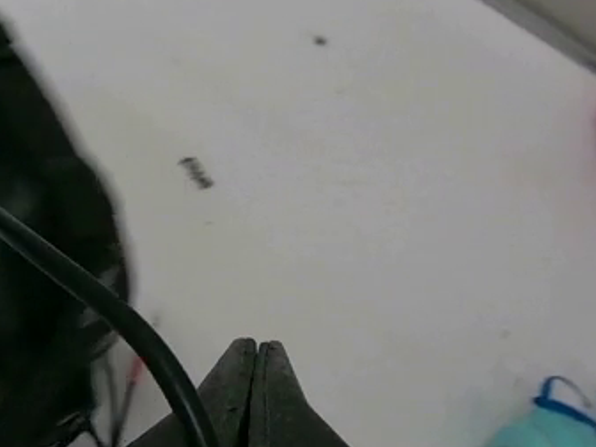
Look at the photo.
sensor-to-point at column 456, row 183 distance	22.6 inches
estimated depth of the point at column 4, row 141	9.5 inches
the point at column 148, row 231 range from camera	18.7 inches
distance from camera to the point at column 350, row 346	19.2 inches
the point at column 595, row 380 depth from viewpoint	21.3 inches
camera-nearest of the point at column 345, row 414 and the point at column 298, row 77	the point at column 345, row 414
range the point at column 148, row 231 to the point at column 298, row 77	7.2 inches
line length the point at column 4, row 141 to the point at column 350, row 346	12.0 inches
